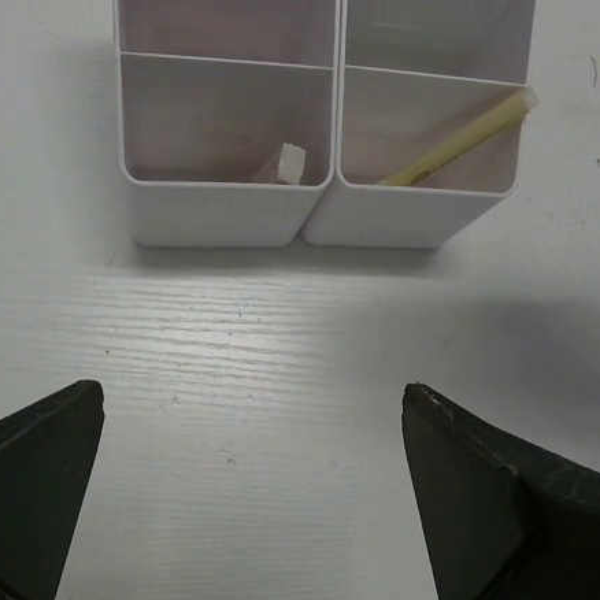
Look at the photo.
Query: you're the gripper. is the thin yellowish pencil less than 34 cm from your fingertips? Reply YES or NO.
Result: YES.
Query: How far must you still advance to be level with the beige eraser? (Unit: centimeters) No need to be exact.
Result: 13 cm.
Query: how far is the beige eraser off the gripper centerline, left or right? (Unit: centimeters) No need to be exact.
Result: 1 cm to the right.
